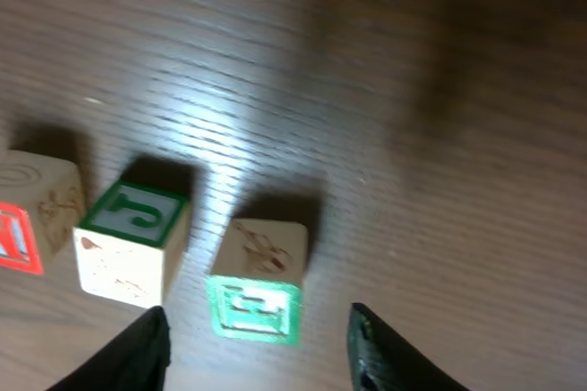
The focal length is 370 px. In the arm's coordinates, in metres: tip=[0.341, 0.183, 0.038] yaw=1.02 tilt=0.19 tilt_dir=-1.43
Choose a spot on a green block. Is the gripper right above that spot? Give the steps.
Green block: pixel (256, 305)
Spot straight below the gripper: (262, 275)
Error right in the picture ≈ -0.001 m
Error up in the picture ≈ -0.010 m
Picture right, in the arm's axes = (cos(yaw), sin(yaw)) = (cos(1.02), sin(1.02)) = (0.523, 0.852)
Picture up, in the arm's axes = (-sin(yaw), cos(yaw)) = (-0.852, 0.523)
Move = error right × picture right + error up × picture up = -0.001 × (0.523, 0.852) + (-0.010) × (-0.852, 0.523) = (0.008, -0.006) m
Goal = tip + move = (0.341, 0.183) + (0.008, -0.006) = (0.349, 0.177) m
Distance to move = √(0.008² + (-0.006)²) = 0.010 m
Lined up (within 0.02 m)? 0.010 < 0.02, so yes
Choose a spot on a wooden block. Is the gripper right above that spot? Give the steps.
Wooden block: pixel (132, 232)
Spot straight below the gripper: (262, 275)
Error right in the picture ≈ -0.041 m
Error up in the picture ≈ 0.010 m
Picture right, in the arm's axes = (cos(yaw), sin(yaw)) = (cos(1.02), sin(1.02)) = (0.523, 0.852)
Picture up, in the arm's axes = (-sin(yaw), cos(yaw)) = (-0.852, 0.523)
Move = error right × picture right + error up × picture up = -0.041 × (0.523, 0.852) + 0.010 × (-0.852, 0.523) = (-0.030, -0.030) m
Goal = tip + move = (0.341, 0.183) + (-0.030, -0.030) = (0.311, 0.153) m
Distance to move = √((-0.030)² + (-0.030)²) = 0.042 m
Lined up (within 0.02 m)? 0.042 ≥ 0.02, so no
